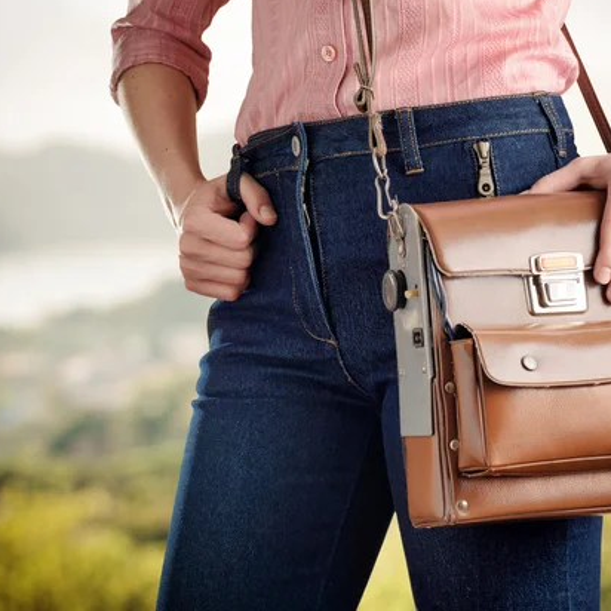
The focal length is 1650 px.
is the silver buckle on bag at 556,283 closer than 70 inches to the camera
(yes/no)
Yes.
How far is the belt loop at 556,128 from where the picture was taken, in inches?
Roughly 57.2 inches.
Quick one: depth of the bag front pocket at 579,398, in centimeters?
Roughly 130.8 centimeters.
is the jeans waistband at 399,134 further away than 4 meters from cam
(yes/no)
No.
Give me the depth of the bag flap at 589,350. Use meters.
Roughly 1.314 meters.
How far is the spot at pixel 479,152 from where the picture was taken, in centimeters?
Roughly 142.4 centimeters.
